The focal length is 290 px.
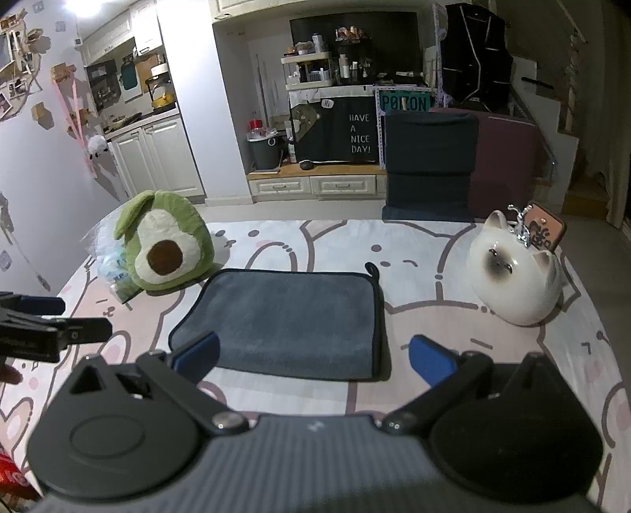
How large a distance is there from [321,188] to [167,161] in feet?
4.482

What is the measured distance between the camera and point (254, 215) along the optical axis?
219.1 cm

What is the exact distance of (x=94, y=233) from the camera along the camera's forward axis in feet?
1.513

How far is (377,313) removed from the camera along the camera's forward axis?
1.319 feet

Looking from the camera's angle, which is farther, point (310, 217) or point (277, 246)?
point (310, 217)

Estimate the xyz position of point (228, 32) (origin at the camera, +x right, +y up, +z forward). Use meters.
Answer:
(-0.636, 1.741, 1.574)

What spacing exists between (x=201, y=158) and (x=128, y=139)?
819 millimetres

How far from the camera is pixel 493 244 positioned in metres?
0.367

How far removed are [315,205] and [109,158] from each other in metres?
1.489

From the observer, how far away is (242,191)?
227.9 centimetres

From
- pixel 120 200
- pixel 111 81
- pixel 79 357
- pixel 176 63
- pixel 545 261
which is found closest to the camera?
pixel 545 261

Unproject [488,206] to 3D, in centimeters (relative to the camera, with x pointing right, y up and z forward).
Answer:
(116.9, 41.4, 170.8)

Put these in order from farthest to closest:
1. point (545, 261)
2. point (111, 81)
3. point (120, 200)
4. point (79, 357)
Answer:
point (111, 81), point (120, 200), point (79, 357), point (545, 261)

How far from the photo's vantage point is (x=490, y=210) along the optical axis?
5.640ft

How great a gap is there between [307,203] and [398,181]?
1.153 m

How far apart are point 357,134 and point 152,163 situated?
70.41 inches

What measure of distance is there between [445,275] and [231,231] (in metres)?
0.454

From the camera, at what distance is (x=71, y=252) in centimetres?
84.0

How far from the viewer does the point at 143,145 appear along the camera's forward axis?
210.6 centimetres

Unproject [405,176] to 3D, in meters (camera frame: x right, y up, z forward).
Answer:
(0.365, 0.369, 1.112)

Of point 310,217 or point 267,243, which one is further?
point 310,217

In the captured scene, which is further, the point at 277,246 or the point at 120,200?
the point at 120,200

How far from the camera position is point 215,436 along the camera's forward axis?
53mm
